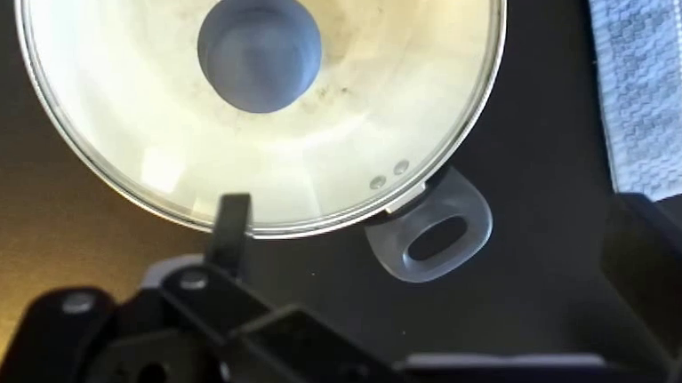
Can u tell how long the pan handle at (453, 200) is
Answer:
7.7 cm
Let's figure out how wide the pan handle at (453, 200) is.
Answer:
4.9 cm
